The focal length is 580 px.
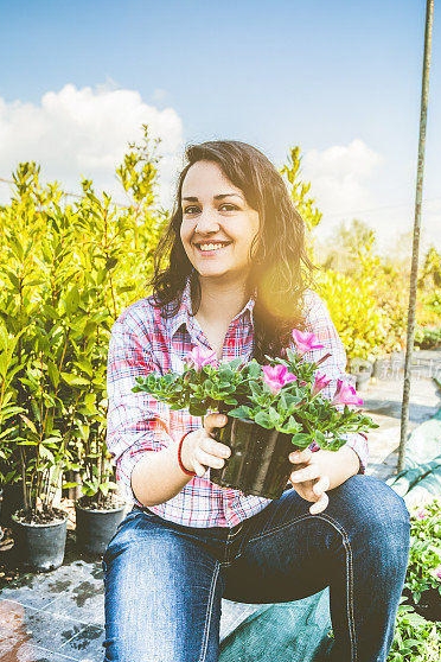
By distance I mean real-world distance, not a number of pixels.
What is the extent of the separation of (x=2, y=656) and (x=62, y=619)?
0.94 ft

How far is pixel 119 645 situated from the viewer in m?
1.25

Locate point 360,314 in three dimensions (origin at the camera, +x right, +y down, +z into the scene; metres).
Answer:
(1.86, -0.21, 7.67)

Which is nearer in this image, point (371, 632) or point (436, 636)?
point (371, 632)

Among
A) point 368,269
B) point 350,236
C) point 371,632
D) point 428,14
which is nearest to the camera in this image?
point 371,632

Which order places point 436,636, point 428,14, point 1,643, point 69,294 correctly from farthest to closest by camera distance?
point 428,14 → point 69,294 → point 1,643 → point 436,636

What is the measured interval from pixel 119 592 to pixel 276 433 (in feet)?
1.86

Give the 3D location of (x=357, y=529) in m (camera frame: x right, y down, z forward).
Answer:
(0.33, 0.47, 1.34)

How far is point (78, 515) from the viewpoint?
9.33 ft

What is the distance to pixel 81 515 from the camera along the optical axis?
9.28ft

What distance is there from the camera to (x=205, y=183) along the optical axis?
62.9 inches

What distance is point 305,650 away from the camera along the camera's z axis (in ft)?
5.57

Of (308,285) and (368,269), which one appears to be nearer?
(308,285)

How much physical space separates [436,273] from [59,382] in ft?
115

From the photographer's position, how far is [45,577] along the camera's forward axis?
252cm

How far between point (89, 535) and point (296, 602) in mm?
1225

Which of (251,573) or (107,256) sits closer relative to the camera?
(251,573)

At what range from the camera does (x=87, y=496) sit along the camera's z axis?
2.97 m

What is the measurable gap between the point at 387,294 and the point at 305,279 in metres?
14.3

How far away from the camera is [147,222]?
14.7 ft

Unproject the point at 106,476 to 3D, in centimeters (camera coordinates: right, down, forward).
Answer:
(-58, 74, 288)

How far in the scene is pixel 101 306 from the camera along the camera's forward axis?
2747 mm

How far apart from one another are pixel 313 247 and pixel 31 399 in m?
2.72
